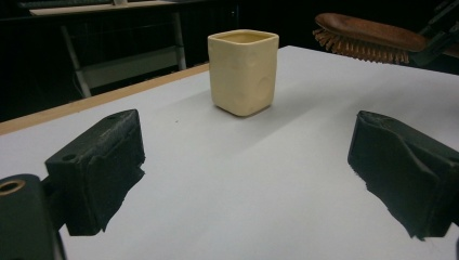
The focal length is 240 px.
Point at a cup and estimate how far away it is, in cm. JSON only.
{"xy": [244, 70], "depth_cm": 31.2}
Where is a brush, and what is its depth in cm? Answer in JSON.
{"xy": [369, 37], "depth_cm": 28.9}
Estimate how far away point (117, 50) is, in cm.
192.6
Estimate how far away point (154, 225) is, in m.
0.204
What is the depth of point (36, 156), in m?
0.287
